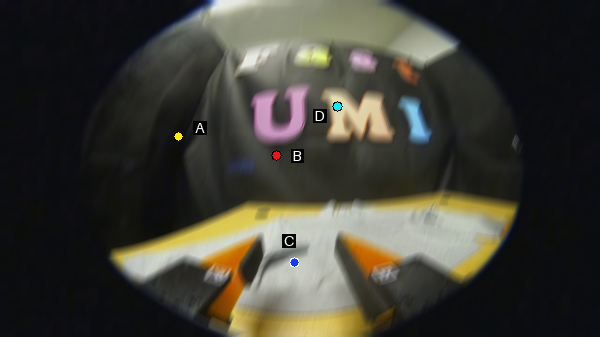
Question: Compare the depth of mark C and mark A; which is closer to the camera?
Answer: mark C

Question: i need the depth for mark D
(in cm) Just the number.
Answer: 61.5

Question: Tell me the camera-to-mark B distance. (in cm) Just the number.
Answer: 68.0

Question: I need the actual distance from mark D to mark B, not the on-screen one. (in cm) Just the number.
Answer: 38.0

